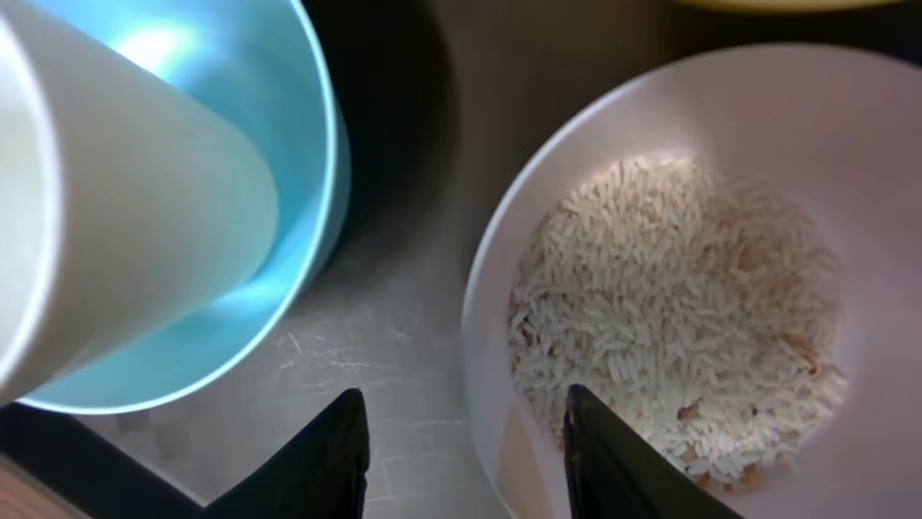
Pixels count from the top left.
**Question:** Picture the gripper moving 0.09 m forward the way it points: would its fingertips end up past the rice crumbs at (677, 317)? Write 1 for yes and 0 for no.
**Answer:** 1

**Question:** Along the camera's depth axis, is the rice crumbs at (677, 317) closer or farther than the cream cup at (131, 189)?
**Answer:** Farther

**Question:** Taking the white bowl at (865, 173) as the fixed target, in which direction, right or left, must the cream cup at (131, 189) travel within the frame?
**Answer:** Right

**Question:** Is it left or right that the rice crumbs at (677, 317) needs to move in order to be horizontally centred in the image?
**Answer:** Left

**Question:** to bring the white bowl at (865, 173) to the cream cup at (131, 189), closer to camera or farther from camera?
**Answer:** Closer

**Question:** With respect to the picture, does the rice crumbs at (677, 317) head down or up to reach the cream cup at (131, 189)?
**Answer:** Up

